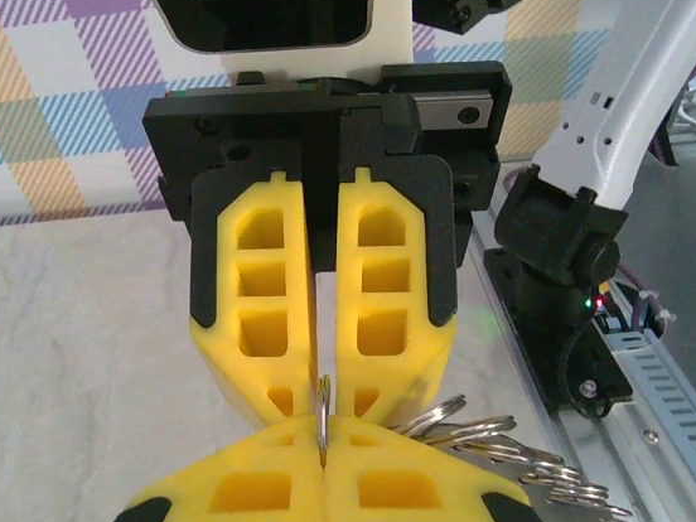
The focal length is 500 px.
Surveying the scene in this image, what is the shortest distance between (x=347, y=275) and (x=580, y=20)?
0.651 m

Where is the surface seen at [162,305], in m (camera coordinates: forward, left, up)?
(0.537, 0.206, -0.050)

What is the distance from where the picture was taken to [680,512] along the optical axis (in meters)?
0.345

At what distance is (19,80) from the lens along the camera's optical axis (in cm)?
61.2

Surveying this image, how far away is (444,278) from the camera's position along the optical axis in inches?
4.13

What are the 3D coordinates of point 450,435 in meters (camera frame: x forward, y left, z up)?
(0.119, -0.024, -0.041)

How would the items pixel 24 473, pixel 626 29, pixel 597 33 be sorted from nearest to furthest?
1. pixel 626 29
2. pixel 24 473
3. pixel 597 33

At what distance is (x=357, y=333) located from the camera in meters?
0.103

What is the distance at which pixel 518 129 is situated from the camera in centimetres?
69.7

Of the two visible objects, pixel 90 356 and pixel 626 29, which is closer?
pixel 626 29

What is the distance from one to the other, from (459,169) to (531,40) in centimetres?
57.2

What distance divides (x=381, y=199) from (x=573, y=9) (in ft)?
2.058

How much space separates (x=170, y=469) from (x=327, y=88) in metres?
0.363

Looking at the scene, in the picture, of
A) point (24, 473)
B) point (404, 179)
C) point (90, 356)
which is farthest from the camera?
point (90, 356)

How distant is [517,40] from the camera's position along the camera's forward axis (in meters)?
0.620

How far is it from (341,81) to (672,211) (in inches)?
23.41

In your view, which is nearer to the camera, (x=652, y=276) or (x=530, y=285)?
(x=530, y=285)

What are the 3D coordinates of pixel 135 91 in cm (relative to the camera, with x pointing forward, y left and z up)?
(63.2, 28.0, 22.4)

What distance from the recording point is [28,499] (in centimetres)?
37.6

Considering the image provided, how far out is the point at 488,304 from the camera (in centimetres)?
50.5

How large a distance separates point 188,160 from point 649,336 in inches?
18.35

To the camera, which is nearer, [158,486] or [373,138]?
[158,486]

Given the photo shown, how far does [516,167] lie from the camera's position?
0.706 meters
